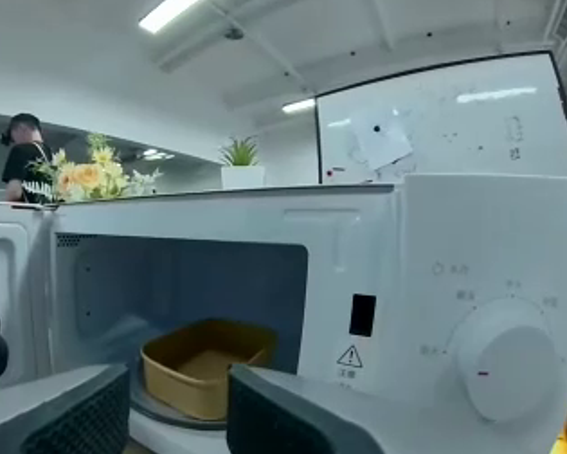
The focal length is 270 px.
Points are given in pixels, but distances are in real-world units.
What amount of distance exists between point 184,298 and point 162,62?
4.101 metres

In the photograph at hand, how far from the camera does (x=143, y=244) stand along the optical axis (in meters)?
0.409

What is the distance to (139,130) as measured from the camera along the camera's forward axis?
126.02 inches

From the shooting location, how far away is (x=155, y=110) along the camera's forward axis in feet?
11.226

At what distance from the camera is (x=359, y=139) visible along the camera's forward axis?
140.1 cm

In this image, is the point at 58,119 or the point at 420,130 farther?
the point at 58,119

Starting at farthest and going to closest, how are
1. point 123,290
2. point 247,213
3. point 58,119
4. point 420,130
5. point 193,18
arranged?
1. point 193,18
2. point 58,119
3. point 420,130
4. point 123,290
5. point 247,213

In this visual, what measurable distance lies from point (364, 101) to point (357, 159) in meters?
0.293

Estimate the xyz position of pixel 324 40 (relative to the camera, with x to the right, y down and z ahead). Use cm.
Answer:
(72.0, -250.3, 351.3)

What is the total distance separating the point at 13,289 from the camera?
0.616 feet

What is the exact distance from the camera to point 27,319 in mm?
201

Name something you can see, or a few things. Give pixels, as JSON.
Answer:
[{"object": "round dial", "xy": [503, 361]}]

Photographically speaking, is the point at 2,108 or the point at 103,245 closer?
the point at 103,245

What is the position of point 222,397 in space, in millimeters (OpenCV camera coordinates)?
(-45, 151, 216)

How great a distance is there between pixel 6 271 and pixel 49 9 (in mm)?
3692

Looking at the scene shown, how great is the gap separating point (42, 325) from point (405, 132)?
147.2cm

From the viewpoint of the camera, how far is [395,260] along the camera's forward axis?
136mm

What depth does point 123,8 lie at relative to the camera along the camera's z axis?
2.247 meters
